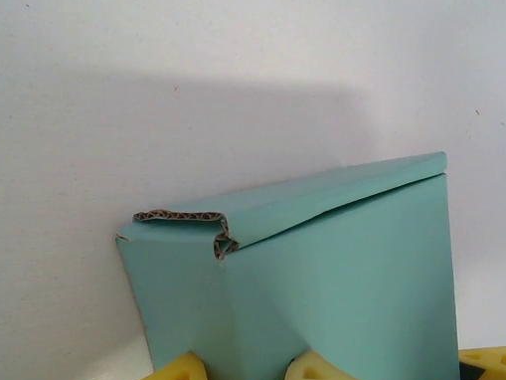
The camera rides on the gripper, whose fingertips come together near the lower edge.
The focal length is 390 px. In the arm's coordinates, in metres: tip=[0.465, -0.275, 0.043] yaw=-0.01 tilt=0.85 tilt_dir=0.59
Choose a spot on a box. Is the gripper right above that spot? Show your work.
Box: pixel (352, 276)
Spot straight below the gripper: (248, 379)
Error right in the picture ≈ 0.025 m
Error up in the picture ≈ 0.023 m
Picture right, in the arm's axes = (cos(yaw), sin(yaw)) = (cos(-0.01), sin(-0.01)) = (1.000, -0.010)
Picture up, in the arm's axes = (-sin(yaw), cos(yaw)) = (0.010, 1.000)
Move = error right * picture right + error up * picture up = 0.025 * (1.000, -0.010) + 0.023 * (0.010, 1.000) = (0.025, 0.023) m
Goal = tip + move = (0.465, -0.275) + (0.025, 0.023) = (0.490, -0.252) m
Length of the move = sqrt(0.025^2 + 0.023^2) = 0.034 m
Lined up (within 0.02 m)? 0.034 >= 0.02, so no
